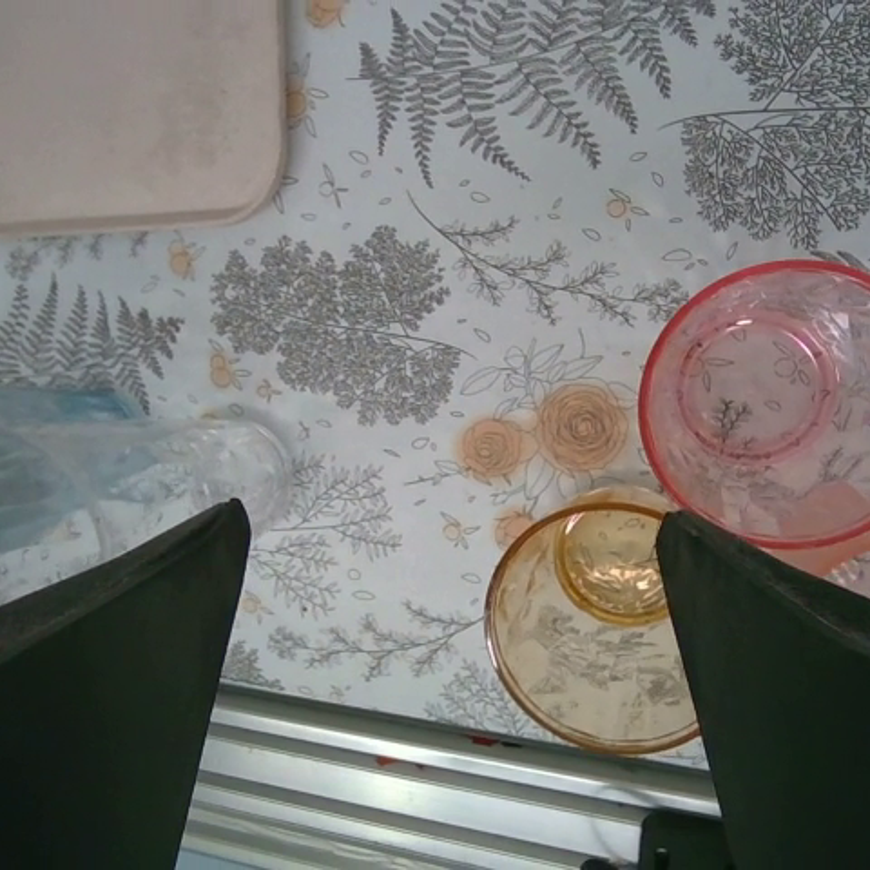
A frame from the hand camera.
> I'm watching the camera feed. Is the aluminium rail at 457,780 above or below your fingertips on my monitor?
Below
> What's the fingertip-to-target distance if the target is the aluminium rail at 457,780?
About 25.4 centimeters
